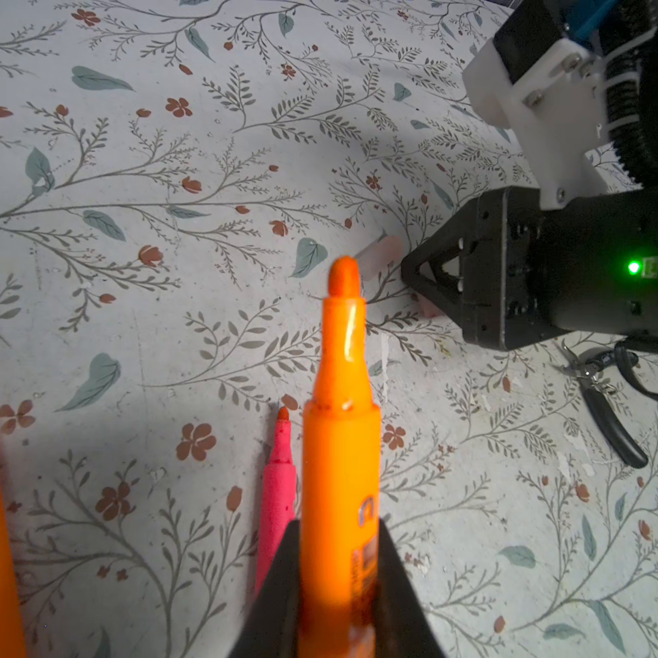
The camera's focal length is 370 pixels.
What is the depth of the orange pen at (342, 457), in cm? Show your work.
Actual span ≈ 1.3 cm
Edges: (302, 456), (379, 459)
Span in pixels = √((379 - 302)² + (459 - 456)²) = 77 px
Depth = focal length × actual span / span in pixels = 370 × 1.3 / 77 = 6.2 cm
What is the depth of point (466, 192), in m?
0.331
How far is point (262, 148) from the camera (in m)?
0.253
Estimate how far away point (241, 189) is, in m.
0.232
